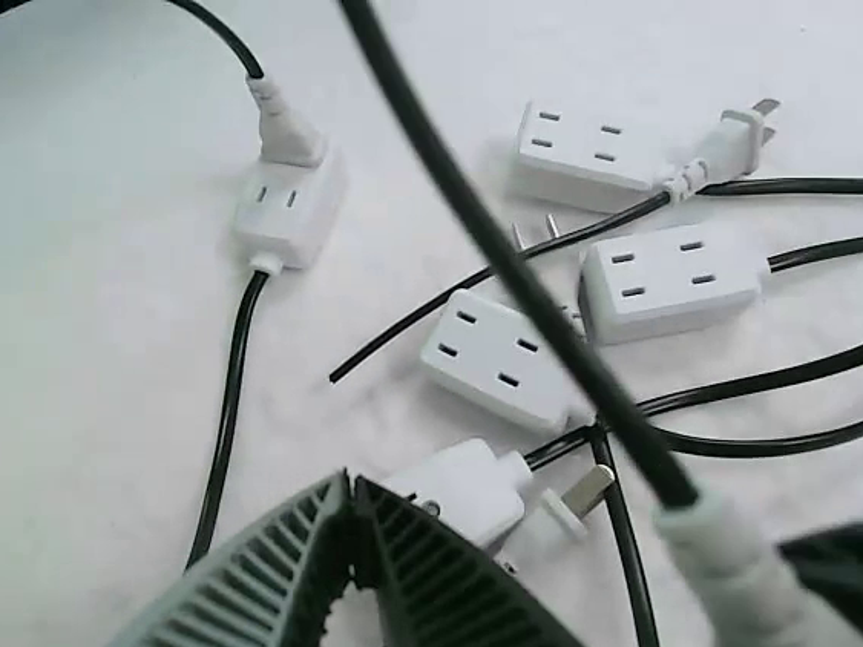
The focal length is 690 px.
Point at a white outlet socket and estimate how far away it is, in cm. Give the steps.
Location: (675, 279)
Endpoints: (583, 295), (766, 264)
Apparent size = sqrt((766 - 583)^2 + (295 - 264)^2) = 186 px
True size: about 6.3 cm
Distance from the camera = focal length * true size / apparent size = 690 * 6.3 / 186 = 23.4 cm
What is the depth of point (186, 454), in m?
0.237
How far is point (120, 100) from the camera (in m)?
0.311
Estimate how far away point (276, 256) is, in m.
0.260
